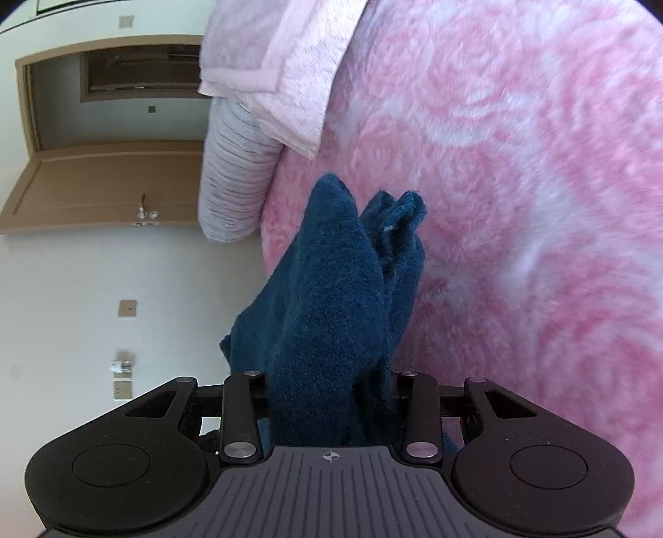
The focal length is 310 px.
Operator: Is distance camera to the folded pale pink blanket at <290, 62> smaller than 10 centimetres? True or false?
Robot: false
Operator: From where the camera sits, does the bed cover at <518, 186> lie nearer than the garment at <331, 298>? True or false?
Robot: false
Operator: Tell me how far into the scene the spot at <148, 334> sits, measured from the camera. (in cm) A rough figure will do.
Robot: 111 centimetres
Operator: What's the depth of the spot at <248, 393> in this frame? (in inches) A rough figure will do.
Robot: 3 inches
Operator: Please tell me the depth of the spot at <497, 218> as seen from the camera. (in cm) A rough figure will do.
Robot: 15 centimetres
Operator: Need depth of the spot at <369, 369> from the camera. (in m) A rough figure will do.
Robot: 0.10 metres
